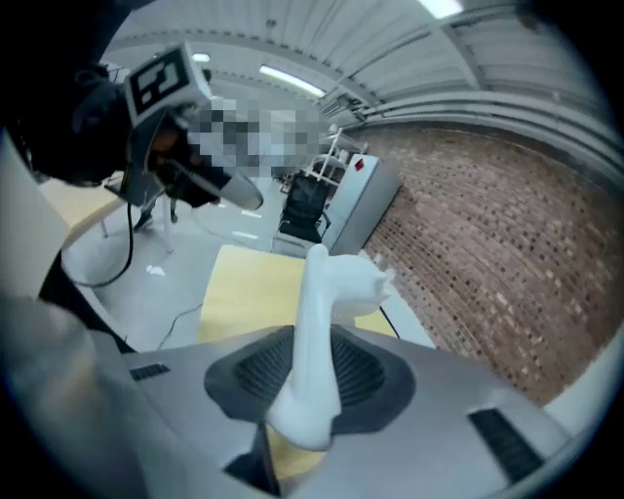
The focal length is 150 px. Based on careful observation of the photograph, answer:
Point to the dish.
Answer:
[321, 331]

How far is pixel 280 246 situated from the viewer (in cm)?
200.8

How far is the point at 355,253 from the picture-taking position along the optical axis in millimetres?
2219

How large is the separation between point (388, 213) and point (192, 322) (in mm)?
2348

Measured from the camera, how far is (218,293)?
0.32 m

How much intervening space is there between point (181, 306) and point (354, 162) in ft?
7.47

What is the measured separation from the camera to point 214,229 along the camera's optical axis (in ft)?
5.34

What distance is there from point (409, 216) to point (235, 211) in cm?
254.7

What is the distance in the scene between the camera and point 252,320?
0.31 metres

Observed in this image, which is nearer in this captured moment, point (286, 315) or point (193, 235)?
point (286, 315)

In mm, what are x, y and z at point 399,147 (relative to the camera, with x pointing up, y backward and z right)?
(1530, -1718, 1249)

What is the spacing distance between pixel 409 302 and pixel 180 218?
114.68 inches

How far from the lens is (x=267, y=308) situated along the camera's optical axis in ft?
1.17

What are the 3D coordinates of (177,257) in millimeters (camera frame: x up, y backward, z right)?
(-60, -1077, -1272)

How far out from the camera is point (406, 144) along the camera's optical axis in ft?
5.28

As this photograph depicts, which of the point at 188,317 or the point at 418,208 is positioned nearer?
the point at 188,317

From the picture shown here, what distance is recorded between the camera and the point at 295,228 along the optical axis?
5.207 ft

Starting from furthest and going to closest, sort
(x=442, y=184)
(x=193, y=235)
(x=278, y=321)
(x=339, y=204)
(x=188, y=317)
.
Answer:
(x=339, y=204) → (x=193, y=235) → (x=442, y=184) → (x=188, y=317) → (x=278, y=321)
